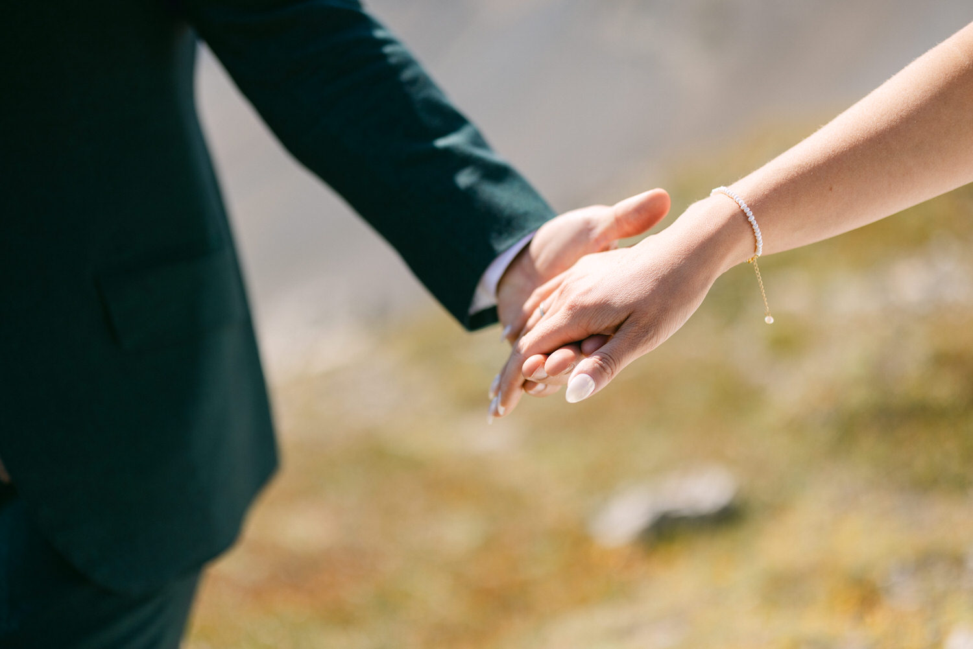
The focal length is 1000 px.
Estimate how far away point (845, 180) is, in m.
0.657
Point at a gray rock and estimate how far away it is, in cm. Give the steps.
Pixel: (665, 505)
Edges: (589, 530), (737, 483)
Size in the image = √((737 - 589)² + (530 - 483)²) = 155 px
Real size ≈ 25.0 cm
Distance = focal length · real size / size in the image = 1000 · 25.0 / 155 = 161.3 cm
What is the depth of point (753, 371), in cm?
202.7
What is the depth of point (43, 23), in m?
0.696
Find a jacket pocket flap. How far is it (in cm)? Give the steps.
Pixel: (175, 299)
Edges: (109, 315), (241, 284)
Size in the image = √((241 - 109)² + (315 - 284)²) = 136 px
Real size ≈ 10.5 cm
Distance = focal length · real size / size in the image = 1000 · 10.5 / 136 = 77.2 cm
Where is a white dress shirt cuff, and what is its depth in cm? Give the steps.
Pixel: (495, 276)
Edges: (470, 313), (534, 231)
Size in the image = √((534 - 470)² + (313 - 231)²) = 104 px
Real size ≈ 7.9 cm
Distance = focal length · real size / size in the image = 1000 · 7.9 / 104 = 76.0 cm
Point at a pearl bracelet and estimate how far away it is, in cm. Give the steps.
Pixel: (758, 246)
Edges: (728, 187), (772, 323)
Size in the image = √((772 - 728)² + (323 - 187)²) = 143 px
Real size ≈ 9.8 cm
Distance = focal length · real size / size in the image = 1000 · 9.8 / 143 = 68.5 cm
